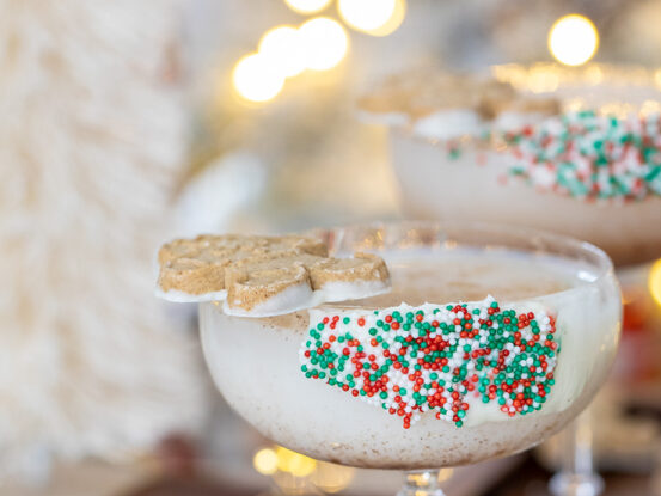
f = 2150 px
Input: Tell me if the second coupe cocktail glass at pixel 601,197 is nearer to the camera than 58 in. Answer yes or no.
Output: yes
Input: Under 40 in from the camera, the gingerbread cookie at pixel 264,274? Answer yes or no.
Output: yes
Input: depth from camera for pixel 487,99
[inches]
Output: 24
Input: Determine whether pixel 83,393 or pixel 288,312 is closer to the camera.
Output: pixel 288,312
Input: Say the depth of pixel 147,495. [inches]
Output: 29
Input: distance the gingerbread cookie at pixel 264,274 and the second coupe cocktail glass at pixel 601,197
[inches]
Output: 6
